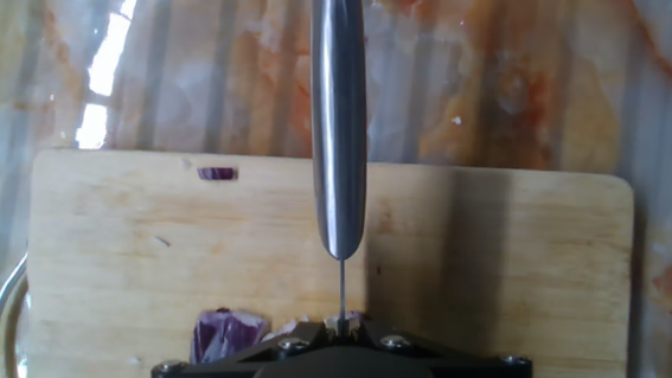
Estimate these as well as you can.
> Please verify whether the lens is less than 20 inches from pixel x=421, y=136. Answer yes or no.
yes
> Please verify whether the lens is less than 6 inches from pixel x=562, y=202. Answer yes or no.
no
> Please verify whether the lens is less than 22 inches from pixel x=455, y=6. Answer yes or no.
yes
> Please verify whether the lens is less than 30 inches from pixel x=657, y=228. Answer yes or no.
yes
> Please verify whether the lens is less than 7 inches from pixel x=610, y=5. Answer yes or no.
no
